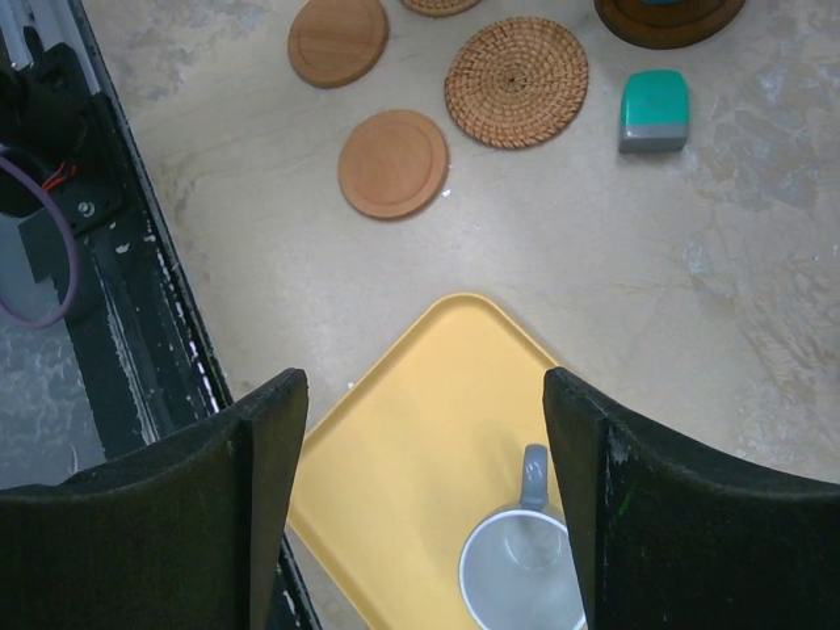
[request] Exercise: find the lateral displacement from the fingertips to the yellow tray @ (415, 456). Give it in centimetres.
[reply] left by 0.8
[request] Exercise: find the lateral displacement from the fingertips to the woven coaster @ (517, 79). Give it in centimetres.
[reply] right by 6.9
[request] Exercise: find the lateral displacement from the fingertips to the cup @ (517, 578). Give it in centimetres.
[reply] right by 5.7
[request] How far forward of the tool tip is the woven coaster @ (517, 79), along the tool axis (centimetres)? Number only.
[reply] 30.8
[request] After a 5 cm push forward along its pointing axis, is the end effector still shy of the yellow tray @ (415, 456)? True or false?
[reply] true
[request] the depth at the cup @ (517, 578) (centimetres)? Number only.
[reply] 32.2
